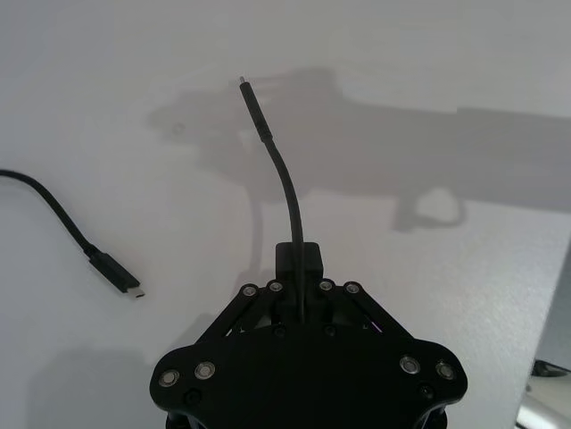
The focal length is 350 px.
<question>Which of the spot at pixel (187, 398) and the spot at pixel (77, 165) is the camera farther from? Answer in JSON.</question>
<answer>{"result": "spot at pixel (77, 165)"}</answer>
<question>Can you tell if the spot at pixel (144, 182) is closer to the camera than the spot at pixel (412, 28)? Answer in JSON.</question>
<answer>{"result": true}</answer>
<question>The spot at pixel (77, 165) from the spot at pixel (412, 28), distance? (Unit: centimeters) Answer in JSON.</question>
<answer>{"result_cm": 27.2}</answer>
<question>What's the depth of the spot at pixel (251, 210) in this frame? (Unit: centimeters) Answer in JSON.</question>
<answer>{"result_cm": 20.2}</answer>
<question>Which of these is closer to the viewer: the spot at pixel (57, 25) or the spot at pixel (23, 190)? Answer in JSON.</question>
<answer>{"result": "spot at pixel (23, 190)"}</answer>
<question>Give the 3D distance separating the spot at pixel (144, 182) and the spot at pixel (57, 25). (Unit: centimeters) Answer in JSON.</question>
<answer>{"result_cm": 16.0}</answer>
